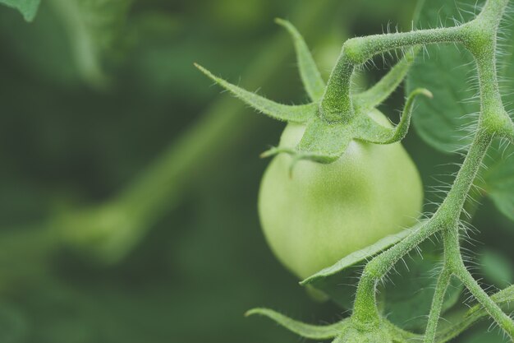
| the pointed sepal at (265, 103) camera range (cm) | 22.0 |
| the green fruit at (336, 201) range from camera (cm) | 21.6 |
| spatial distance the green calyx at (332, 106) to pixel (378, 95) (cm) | 1.2 |
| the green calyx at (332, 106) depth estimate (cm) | 21.7 |
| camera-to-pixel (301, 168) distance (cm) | 21.7 |
